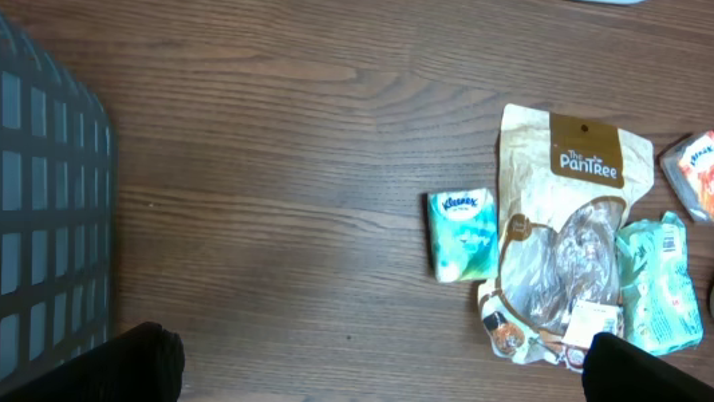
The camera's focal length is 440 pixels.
Comparing the surface at (332, 60) and the surface at (75, 125), the more distant object is the surface at (332, 60).
The distance separating the surface at (12, 38) and the surface at (290, 7) is roughly 222mm.
The surface at (398, 62) lies at roughly 385mm from the camera.
The surface at (290, 7) sits 377mm from the camera.
The straight-line distance between the surface at (398, 62) and the surface at (75, 125) is 250mm.
Measured from the camera, the surface at (630, 99) sits behind the surface at (12, 38) by 205mm.
From the viewpoint of this photo, the surface at (111, 198) is 344mm away.
The straight-line distance between the surface at (630, 99) and the surface at (332, 60) is 289mm.
